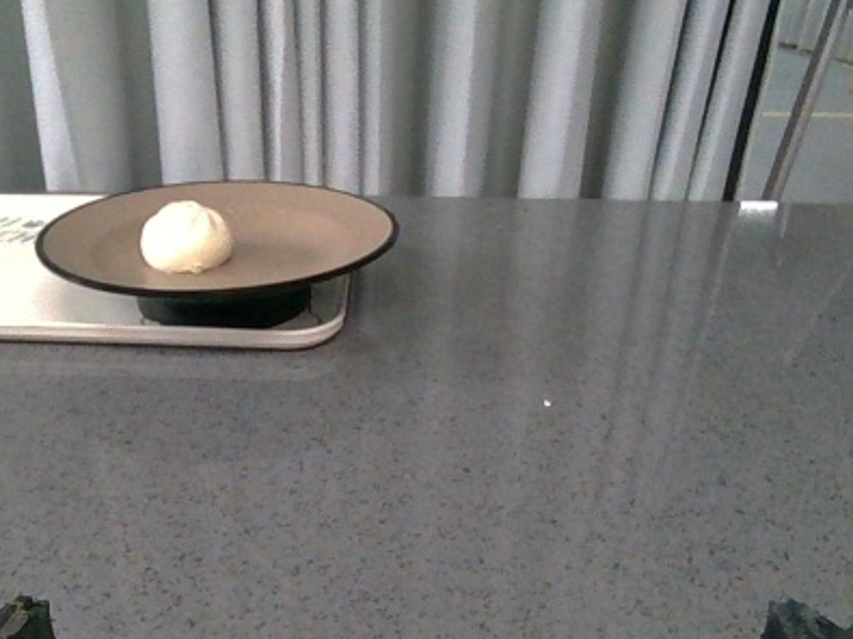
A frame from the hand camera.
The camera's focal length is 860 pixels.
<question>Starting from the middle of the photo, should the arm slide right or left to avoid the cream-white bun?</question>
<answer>right</answer>
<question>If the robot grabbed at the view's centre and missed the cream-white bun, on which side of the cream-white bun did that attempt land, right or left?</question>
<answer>right</answer>
